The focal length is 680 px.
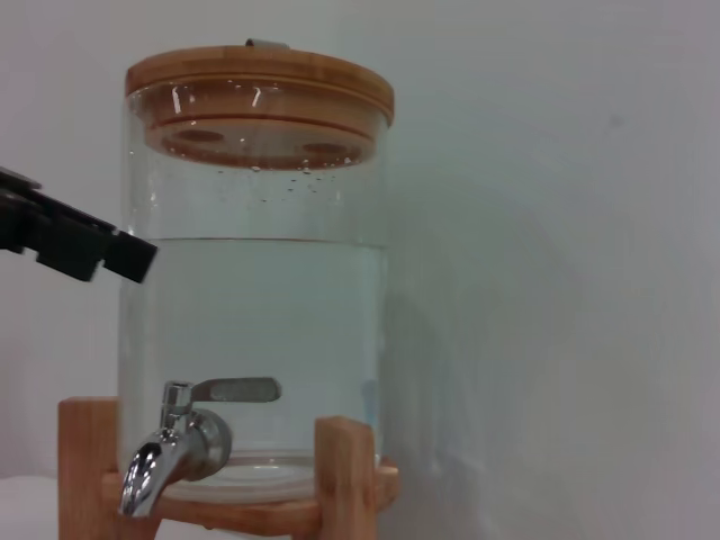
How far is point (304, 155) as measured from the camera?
0.347 metres

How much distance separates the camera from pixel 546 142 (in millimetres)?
433

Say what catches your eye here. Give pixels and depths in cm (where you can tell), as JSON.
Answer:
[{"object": "flat lever", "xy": [234, 389], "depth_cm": 30.0}, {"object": "glass water jar", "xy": [257, 282]}]

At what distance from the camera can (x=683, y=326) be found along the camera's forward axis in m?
0.388

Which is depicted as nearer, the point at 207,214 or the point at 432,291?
the point at 207,214

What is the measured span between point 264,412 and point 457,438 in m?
0.179

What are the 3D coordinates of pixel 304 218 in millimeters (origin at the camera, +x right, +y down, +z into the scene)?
(-32, -28, 345)

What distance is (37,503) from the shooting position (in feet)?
2.194

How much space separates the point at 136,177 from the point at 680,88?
30.5cm

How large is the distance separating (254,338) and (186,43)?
0.393m

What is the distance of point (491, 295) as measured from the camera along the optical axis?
452mm

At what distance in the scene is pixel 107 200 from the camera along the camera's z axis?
686mm

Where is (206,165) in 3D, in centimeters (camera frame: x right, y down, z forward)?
(-8.0, -5.3, 34.0)

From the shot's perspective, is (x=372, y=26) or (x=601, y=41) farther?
(x=372, y=26)

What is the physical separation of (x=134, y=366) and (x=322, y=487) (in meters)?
0.116

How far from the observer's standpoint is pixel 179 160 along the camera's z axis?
344 millimetres

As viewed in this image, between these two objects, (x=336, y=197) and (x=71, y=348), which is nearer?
(x=336, y=197)

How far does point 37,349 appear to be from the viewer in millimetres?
758
